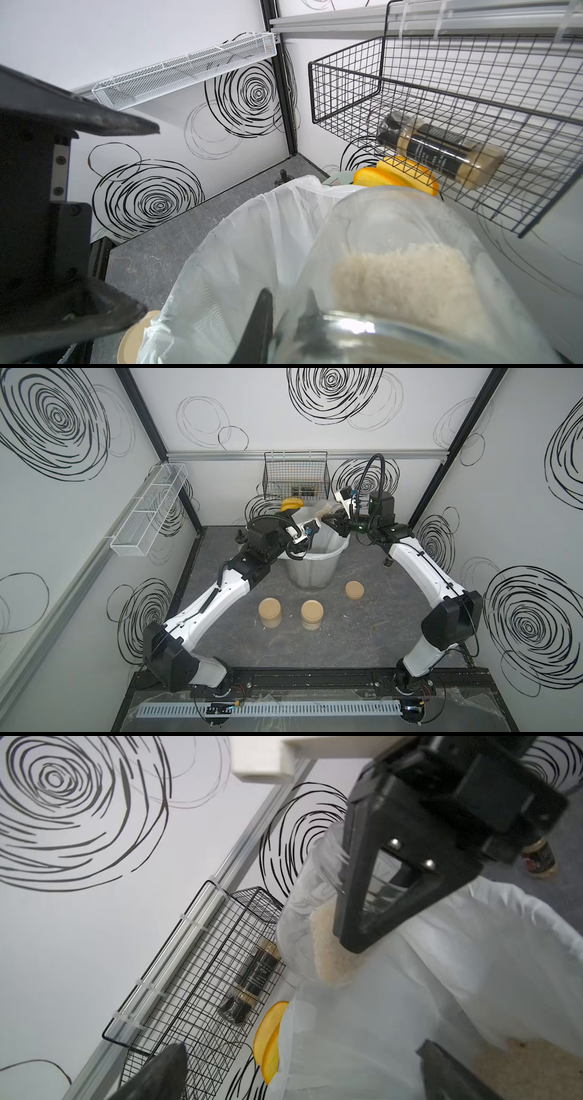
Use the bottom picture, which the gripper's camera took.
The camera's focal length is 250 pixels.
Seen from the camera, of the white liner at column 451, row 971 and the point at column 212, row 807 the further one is the point at column 212, row 807.
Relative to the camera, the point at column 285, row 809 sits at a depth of 53.8cm.
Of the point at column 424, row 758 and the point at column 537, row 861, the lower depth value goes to the point at column 424, row 758.
